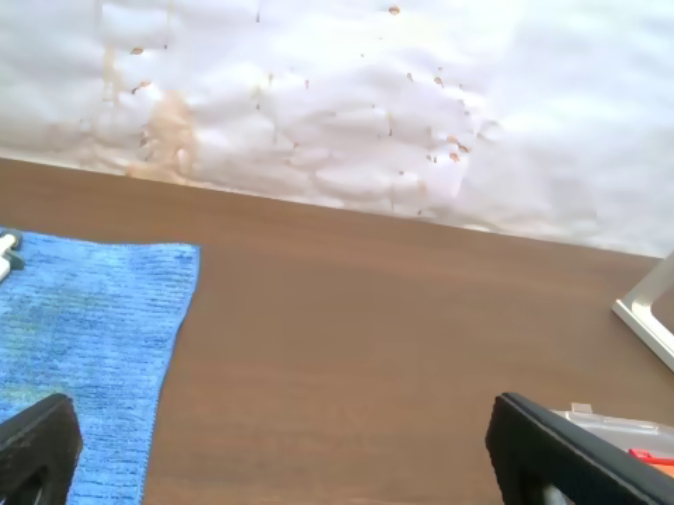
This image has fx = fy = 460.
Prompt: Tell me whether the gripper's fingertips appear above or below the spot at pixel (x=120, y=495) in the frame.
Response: In the frame, the gripper's fingertips are above the spot at pixel (x=120, y=495).

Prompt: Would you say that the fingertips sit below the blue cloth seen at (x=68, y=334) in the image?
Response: Yes.

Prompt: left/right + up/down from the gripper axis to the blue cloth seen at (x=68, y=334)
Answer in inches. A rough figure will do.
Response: Move the gripper 7 inches left and 5 inches down.

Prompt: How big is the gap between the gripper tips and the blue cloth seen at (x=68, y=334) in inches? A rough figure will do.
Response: 11 inches, roughly.

